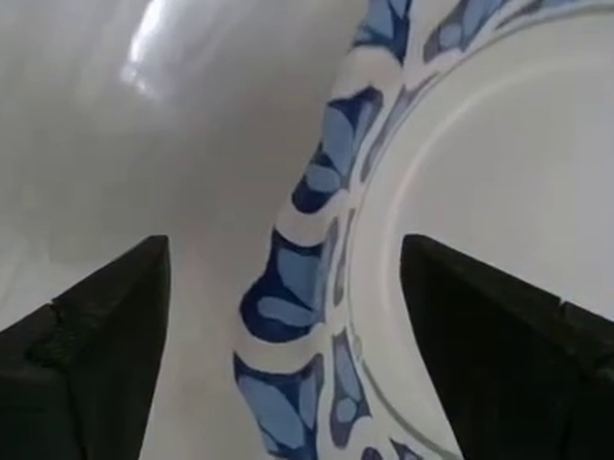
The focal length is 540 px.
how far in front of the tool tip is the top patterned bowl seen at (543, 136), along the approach 0.040 m
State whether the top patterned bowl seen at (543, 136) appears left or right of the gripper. Right
